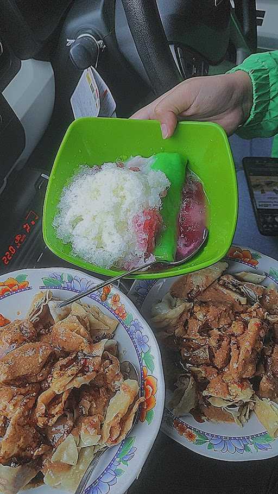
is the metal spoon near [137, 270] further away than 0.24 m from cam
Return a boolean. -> true
